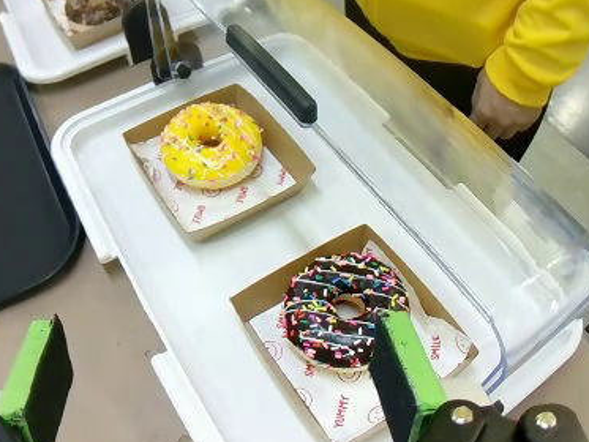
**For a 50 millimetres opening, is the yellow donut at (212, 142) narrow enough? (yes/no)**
no

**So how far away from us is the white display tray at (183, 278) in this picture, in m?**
It's about 0.462 metres away.

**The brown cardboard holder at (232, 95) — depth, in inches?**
Estimated at 22.8 inches.

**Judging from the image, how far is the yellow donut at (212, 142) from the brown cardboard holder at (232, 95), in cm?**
That's roughly 7.0 centimetres.

